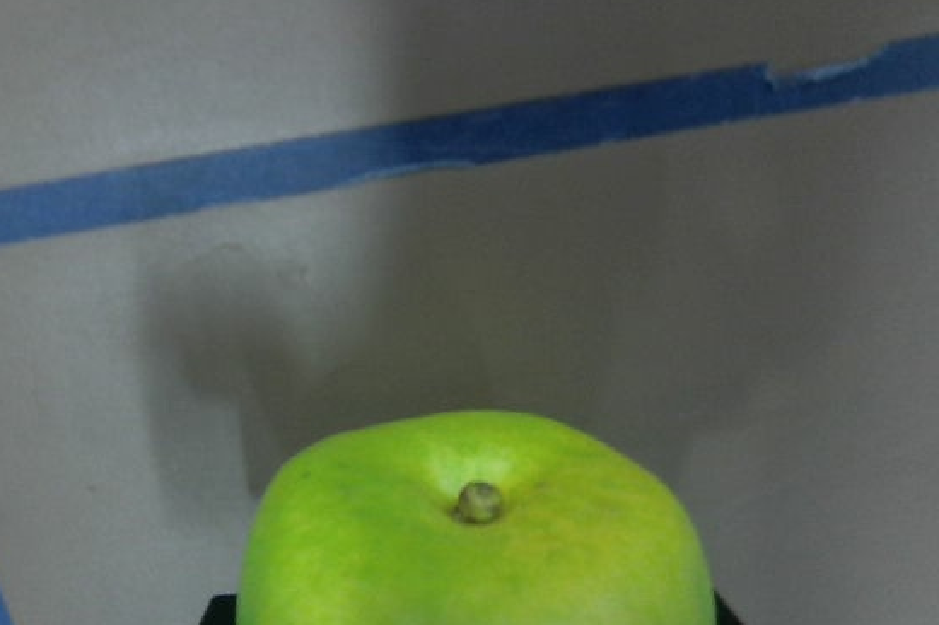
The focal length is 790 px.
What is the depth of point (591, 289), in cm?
16.0
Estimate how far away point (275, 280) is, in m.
0.155
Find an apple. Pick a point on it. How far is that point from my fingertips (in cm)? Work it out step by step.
Where the fingertips would meet: pixel (458, 618), depth ≈ 16.0 cm
Apple: pixel (463, 574), depth ≈ 11.1 cm
Ahead = object depth - fingertip depth = 11.1 - 16.0 = -4.9 cm
Right of the fingertips ≈ -0.3 cm
Down from the fingertips ≈ -2.4 cm
Distance = sqrt(ahead^2 + right^2 + down^2) = sqrt((-4.9)^2 + (-0.3)^2 + (-2.4)^2) = 5.5 cm
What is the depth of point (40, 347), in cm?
15.6
